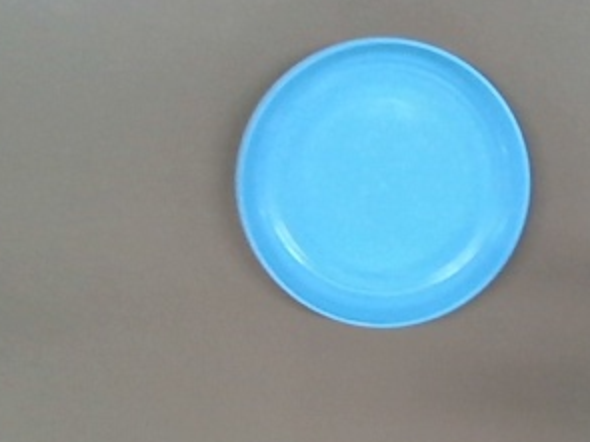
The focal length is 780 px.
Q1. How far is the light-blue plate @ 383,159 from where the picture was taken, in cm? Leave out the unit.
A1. 53.8

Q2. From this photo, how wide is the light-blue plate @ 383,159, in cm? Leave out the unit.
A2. 19.9

